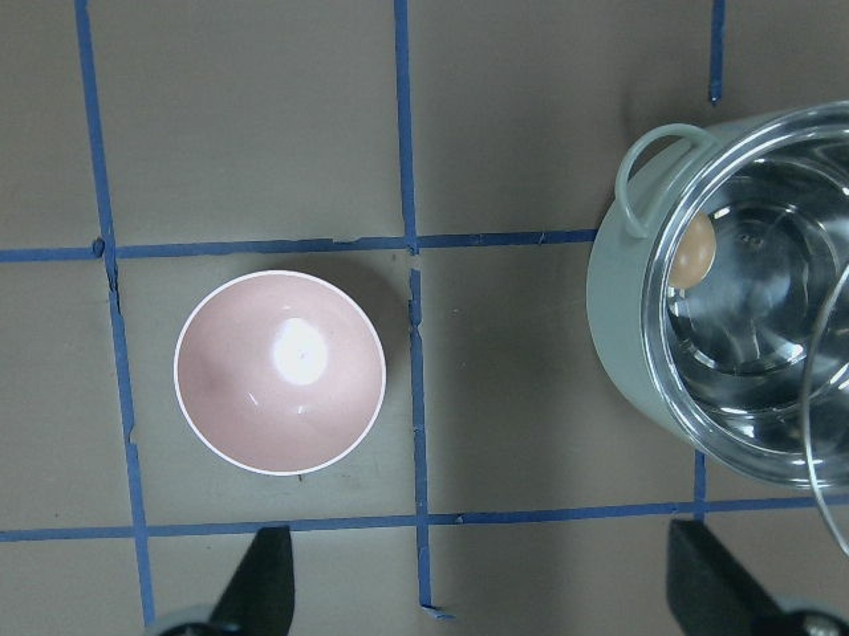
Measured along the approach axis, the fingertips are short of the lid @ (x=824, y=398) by 12in.
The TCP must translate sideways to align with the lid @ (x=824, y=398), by 11in right.
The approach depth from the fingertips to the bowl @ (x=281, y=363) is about 13in.
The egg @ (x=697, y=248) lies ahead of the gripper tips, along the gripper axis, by 10in.
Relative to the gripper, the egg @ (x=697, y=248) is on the right.
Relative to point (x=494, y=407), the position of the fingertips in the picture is lower.
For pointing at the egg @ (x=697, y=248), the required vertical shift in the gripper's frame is up.
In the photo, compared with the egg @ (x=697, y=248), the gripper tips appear lower.
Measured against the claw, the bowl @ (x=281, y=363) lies left.
